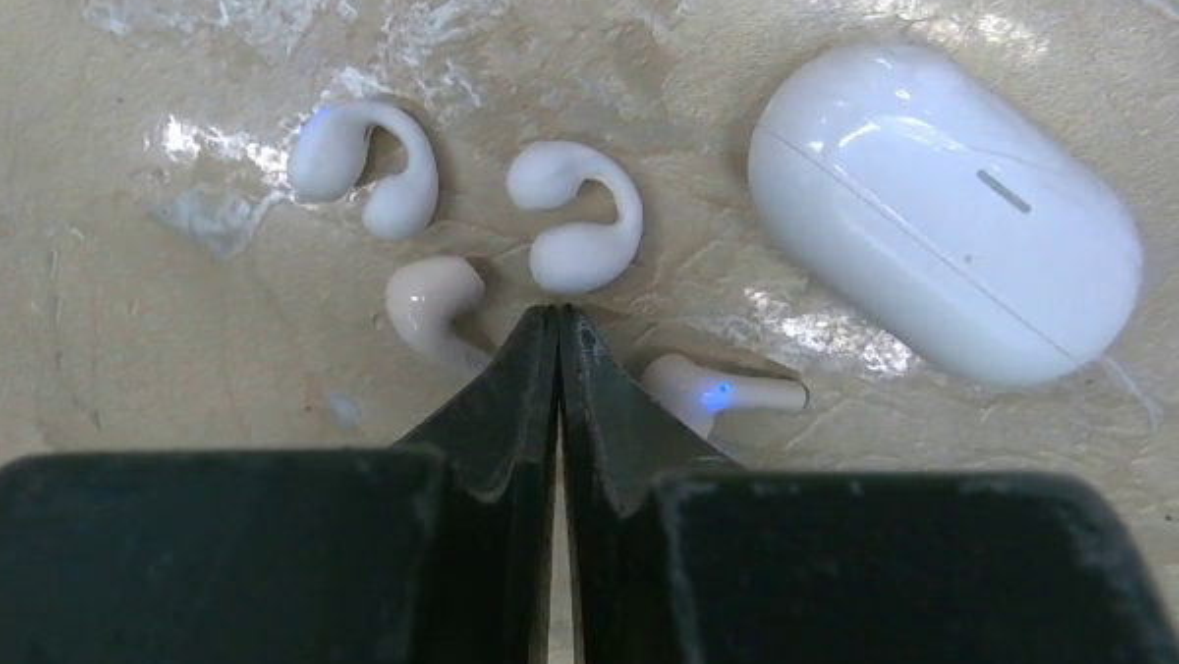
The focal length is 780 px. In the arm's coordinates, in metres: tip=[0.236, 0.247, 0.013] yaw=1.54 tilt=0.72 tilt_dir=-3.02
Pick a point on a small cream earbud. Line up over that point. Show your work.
Small cream earbud: pixel (578, 258)
Spot straight below the gripper: (560, 321)
Gap right in the picture: about 0.006 m
Gap up in the picture: about 0.015 m
Picture right, in the arm's axes = (cos(yaw), sin(yaw)) = (cos(1.54), sin(1.54)) = (0.031, 1.000)
Picture up, in the arm's axes = (-sin(yaw), cos(yaw)) = (-1.000, 0.031)
Move = gap right * picture right + gap up * picture up = 0.006 * (0.031, 1.000) + 0.015 * (-1.000, 0.031) = (-0.015, 0.006) m
Target = tip + move = (0.236, 0.247) + (-0.015, 0.006) = (0.221, 0.253) m
Distance to move = sqrt((-0.015)^2 + 0.006^2) = 0.016 m
Already lined up (within 0.02 m)? 0.016 < 0.02, so yes
